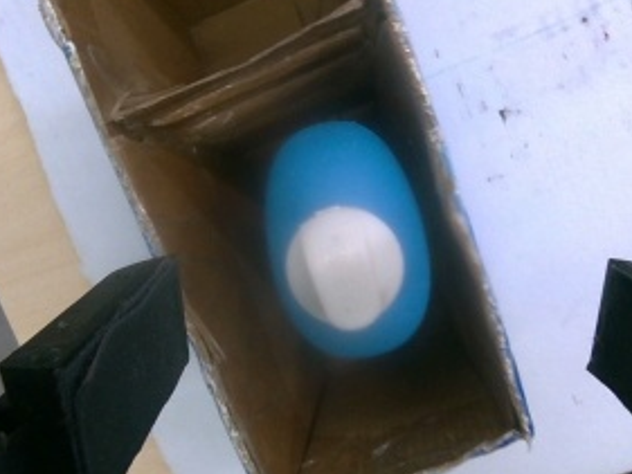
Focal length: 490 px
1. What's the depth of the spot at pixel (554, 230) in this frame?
Maybe 0.312 m.
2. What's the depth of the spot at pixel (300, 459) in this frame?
Maybe 0.210 m.
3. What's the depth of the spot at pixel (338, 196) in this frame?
Maybe 0.150 m.
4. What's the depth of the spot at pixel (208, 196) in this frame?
Maybe 0.228 m.
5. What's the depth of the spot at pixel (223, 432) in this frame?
Maybe 0.349 m.
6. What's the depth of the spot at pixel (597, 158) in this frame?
Maybe 0.306 m.
